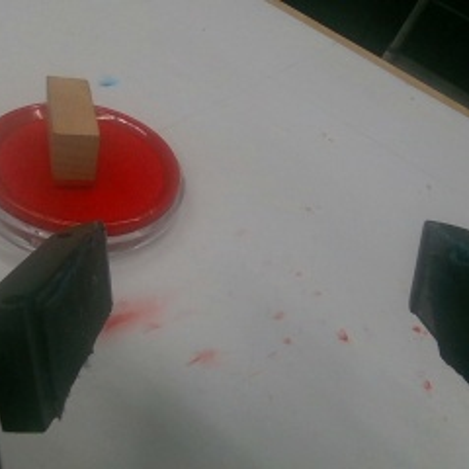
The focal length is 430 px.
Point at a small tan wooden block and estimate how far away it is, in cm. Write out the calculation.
Location: (71, 112)
Edge pixels: (48, 131), (99, 129)
Size in the image = sqrt((99 - 48)^2 + (131 - 129)^2) = 51 px
Actual size ≈ 1.6 cm
Depth = focal length * actual size / size in the image = 430 * 1.6 / 51 = 13.5 cm
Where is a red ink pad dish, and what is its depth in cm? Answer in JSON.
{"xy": [32, 208], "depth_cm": 14.0}
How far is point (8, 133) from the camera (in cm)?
16.3
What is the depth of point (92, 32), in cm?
26.8
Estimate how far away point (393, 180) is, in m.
0.26
